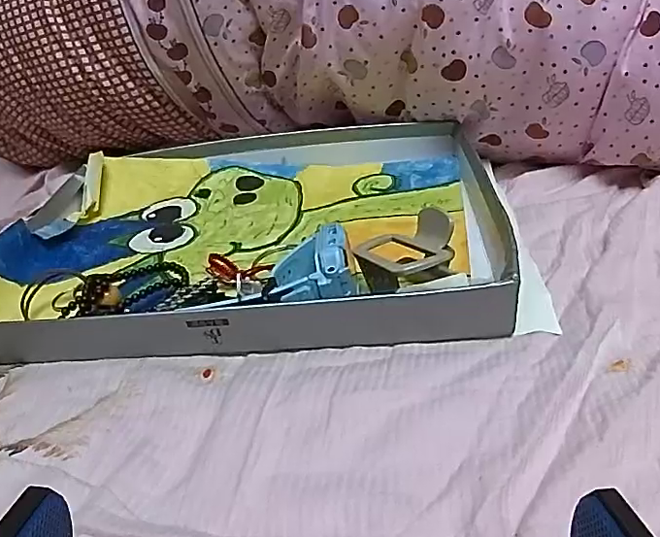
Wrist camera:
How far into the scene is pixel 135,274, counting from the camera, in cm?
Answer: Roughly 40cm.
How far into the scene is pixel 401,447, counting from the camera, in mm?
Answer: Roughly 245mm.
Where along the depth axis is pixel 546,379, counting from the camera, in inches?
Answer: Roughly 11in.
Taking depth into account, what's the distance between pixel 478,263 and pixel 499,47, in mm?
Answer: Roughly 168mm.
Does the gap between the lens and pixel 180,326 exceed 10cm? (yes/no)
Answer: Yes.
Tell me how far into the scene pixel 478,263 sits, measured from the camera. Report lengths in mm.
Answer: Roughly 367mm.
